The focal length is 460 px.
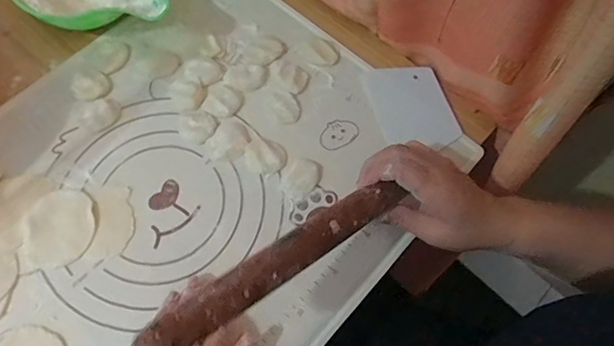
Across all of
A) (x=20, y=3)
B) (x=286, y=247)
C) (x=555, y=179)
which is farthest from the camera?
(x=555, y=179)

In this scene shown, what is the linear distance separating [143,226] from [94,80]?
17.3cm

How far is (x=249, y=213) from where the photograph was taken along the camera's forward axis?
442mm

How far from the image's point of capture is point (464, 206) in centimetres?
37.1

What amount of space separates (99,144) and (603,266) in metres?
0.478

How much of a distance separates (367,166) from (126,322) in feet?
0.813

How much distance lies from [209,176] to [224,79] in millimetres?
114

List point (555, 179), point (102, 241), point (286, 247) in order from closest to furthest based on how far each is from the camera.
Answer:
point (286, 247)
point (102, 241)
point (555, 179)

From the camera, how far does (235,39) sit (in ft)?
1.731

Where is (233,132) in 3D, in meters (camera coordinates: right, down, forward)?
(-0.076, -0.041, 0.474)

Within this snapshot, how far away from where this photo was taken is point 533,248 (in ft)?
1.276

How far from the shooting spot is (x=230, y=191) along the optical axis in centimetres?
45.1

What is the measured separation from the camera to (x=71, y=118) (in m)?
0.477

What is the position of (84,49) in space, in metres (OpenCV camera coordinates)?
(-0.247, -0.137, 0.509)

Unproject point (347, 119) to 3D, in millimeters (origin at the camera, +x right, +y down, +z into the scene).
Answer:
(43, -57, 489)

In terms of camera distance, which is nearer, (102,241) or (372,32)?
(102,241)

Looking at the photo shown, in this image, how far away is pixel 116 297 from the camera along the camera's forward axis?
0.406 m

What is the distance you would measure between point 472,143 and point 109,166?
0.370 m

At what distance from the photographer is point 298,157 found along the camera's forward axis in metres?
0.469

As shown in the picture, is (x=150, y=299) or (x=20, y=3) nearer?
(x=150, y=299)

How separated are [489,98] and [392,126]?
3.92 inches

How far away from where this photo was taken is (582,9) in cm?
34.3

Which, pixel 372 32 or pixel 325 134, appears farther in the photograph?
pixel 372 32
